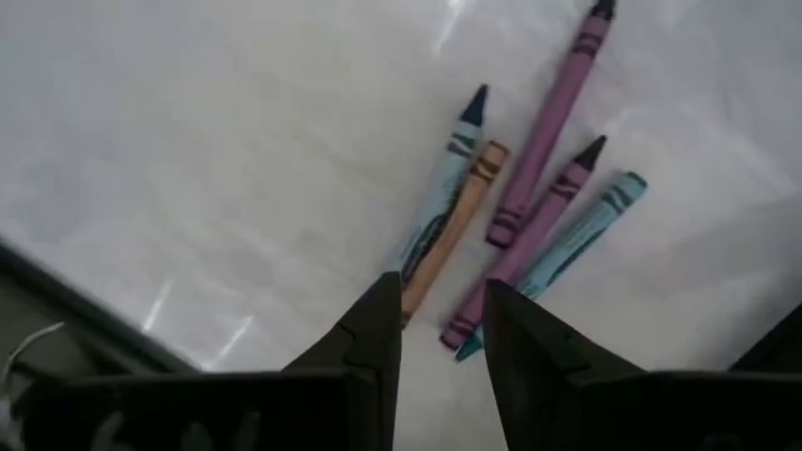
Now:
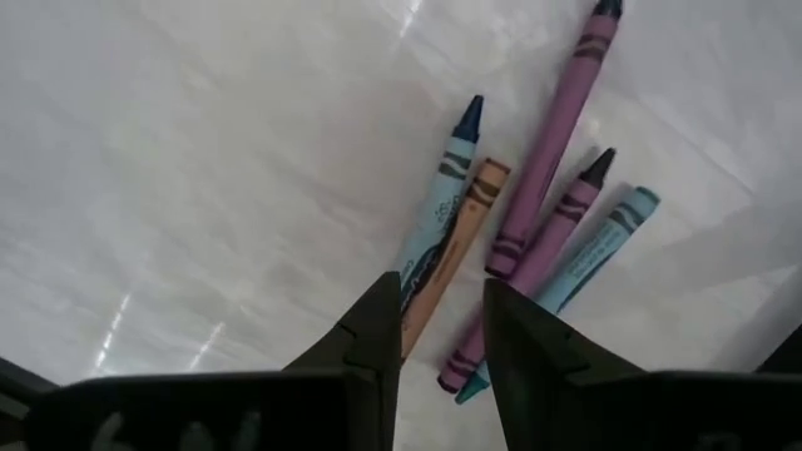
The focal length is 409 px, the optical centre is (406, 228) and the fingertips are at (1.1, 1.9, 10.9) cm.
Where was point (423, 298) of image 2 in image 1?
[429, 262]
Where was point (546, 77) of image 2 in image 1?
[546, 70]
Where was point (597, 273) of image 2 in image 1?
[588, 248]
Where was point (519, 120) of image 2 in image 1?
[520, 108]
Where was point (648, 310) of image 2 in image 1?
[639, 286]
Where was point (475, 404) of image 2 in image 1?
[474, 364]
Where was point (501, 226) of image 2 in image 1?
[501, 200]
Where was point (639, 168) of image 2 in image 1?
[630, 155]
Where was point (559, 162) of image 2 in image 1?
[554, 146]
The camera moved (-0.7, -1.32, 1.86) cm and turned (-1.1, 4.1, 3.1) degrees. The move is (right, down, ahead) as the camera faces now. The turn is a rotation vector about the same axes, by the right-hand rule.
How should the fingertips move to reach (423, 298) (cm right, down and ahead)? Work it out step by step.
In image 1: (429, 262)
Lens distortion: small
Corrected for the turn = (429, 262) rotated by (1.1, -4.1, -3.1) degrees = (401, 254)
Shift in y = 254 - 298 = -44 px
Pixels from centre = 254 - 228 = 26 px
Depth = (focal length · move down - pixels from centre · move ahead) / shift = (409 · (-1.32) - 26 · 1.86) / (-44) = (-539.88 - 48.36) / (-44) = -588.24 / (-44) = 13.4 cm
Right of the camera = (x - centre x) · depth / focal length = (423 - 406) · 13.4 / 409 = 0.6 cm
Down from the camera = (y - centre y) · depth / focal length = (298 - 228) · 13.4 / 409 = 2.3 cm
Offset = (right, down, depth) - fingertips = (0.6, 2.3, 13.4) - (1.1, 1.9, 10.9) = (-0.5, 0.4, 2.5) cm
Between the fingers? no
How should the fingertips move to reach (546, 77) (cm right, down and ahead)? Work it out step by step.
In image 1: (546, 70)
Lens distortion: small
Corrected for the turn = (546, 70) rotated by (1.1, -4.1, -3.1) degrees = (506, 58)
Shift in x = 506 - 546 = -40 px
Pixels from centre = 506 - 406 = 100 px
Depth = (focal length · move right - pixels from centre · move ahead) / shift = (409 · (-0.7) - 100 · 1.86) / (-40) = (-286.3 - 186) / (-40) = -472.3 / (-40) = 11.8 cm
Right of the camera = (x - centre x) · depth / focal length = (546 - 406) · 11.8 / 409 = 4.0 cm
Down from the camera = (y - centre y) · depth / focal length = (77 - 228) · 11.8 / 409 = -4.4 cm
Offset = (right, down, depth) - fingertips = (4.0, -4.4, 11.8) - (1.1, 1.9, 10.9) = (2.9, -6.3, 0.9) cm
Between the fingers? no
